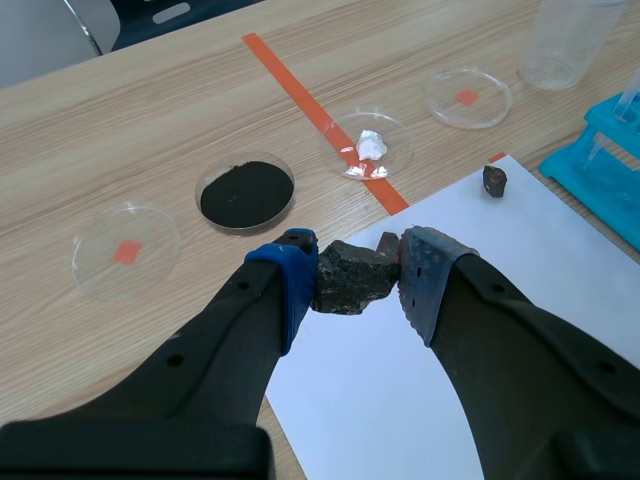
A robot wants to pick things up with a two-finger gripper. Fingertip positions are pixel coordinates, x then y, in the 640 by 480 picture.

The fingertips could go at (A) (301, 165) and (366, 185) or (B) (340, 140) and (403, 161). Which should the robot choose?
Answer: B

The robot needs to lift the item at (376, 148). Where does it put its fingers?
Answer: [[344, 149], [397, 153]]

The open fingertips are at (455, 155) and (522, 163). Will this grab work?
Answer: No

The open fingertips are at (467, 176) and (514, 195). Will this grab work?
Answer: Yes

